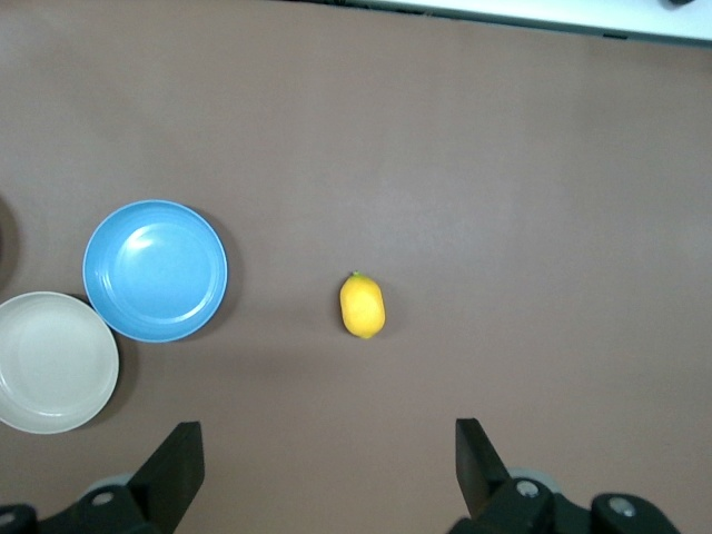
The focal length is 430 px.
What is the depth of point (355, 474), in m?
0.638
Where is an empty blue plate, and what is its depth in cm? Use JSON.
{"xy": [156, 270], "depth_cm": 61.3}
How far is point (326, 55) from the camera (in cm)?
62.0
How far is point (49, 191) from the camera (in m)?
0.611
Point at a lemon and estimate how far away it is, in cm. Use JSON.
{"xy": [362, 306], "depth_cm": 57.1}
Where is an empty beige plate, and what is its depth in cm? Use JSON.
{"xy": [50, 363], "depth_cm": 60.5}
